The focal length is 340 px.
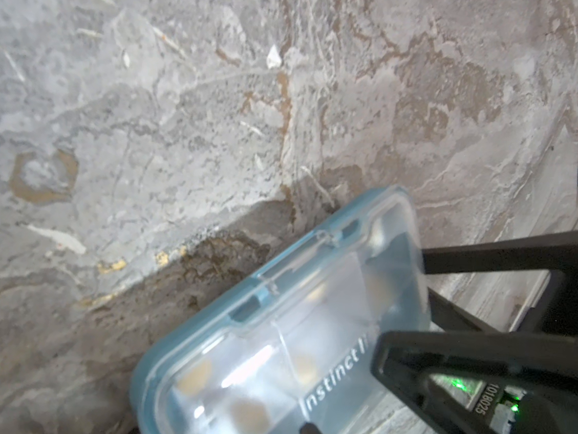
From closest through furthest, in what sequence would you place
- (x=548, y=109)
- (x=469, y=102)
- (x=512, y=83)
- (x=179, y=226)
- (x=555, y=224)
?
(x=179, y=226)
(x=469, y=102)
(x=512, y=83)
(x=548, y=109)
(x=555, y=224)

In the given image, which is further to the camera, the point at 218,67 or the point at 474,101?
the point at 474,101

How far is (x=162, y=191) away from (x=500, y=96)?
23.2 centimetres

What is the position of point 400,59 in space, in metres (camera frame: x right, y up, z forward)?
(0.044, 0.061, 0.162)

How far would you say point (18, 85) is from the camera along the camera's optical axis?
0.06m

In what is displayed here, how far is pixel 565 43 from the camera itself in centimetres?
32.3

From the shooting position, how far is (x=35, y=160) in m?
0.07

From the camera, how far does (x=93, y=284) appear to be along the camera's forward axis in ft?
0.25

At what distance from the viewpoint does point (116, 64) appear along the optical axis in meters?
0.08

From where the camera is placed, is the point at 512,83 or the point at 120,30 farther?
the point at 512,83

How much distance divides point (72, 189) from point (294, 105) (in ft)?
0.25

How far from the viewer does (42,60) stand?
66 mm

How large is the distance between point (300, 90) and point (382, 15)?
5.5 cm

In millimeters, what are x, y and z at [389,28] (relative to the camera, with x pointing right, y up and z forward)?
(38, 70, 155)

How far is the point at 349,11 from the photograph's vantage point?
0.447ft

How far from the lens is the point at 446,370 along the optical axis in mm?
110

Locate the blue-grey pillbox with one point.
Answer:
(277, 383)
